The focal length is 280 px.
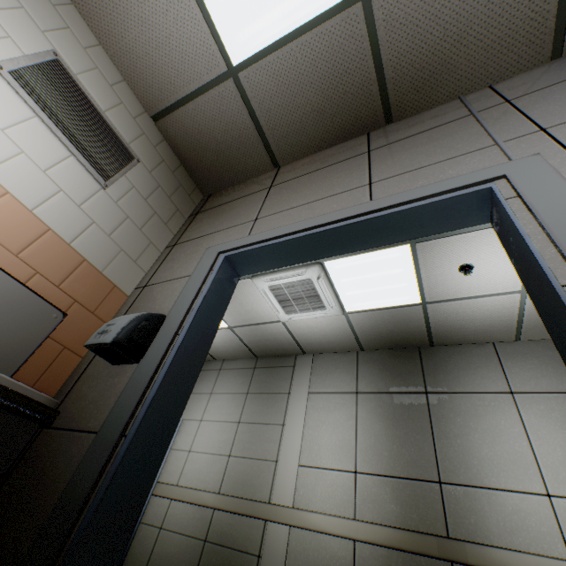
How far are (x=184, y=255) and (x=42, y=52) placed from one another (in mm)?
1522

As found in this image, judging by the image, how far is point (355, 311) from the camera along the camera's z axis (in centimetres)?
393

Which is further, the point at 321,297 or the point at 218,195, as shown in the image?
the point at 321,297

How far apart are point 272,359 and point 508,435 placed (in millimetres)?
3430

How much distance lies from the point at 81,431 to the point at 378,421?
11.5 ft

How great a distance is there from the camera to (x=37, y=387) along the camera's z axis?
1513 millimetres

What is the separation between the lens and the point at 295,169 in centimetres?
242

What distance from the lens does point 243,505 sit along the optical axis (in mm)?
3707

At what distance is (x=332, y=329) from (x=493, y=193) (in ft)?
10.7

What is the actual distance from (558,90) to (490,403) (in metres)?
3.24

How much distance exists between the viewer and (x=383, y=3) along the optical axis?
1762 millimetres

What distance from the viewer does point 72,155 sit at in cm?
188

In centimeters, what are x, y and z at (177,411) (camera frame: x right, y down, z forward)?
(-50, 61, 133)

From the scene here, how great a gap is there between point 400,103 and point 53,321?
8.95 feet

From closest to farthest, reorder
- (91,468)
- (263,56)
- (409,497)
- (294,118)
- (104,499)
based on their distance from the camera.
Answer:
(104,499) < (91,468) < (263,56) < (294,118) < (409,497)

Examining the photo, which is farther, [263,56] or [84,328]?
[263,56]

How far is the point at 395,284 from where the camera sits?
11.2ft

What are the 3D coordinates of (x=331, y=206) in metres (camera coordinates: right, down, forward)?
(0.29, -0.47, 1.72)

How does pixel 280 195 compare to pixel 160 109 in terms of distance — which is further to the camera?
pixel 160 109

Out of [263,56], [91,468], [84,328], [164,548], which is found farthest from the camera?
[164,548]

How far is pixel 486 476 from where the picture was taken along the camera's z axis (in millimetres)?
2959

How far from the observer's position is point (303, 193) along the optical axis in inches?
79.5

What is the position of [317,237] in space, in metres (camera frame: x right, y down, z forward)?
(0.20, -0.26, 1.62)
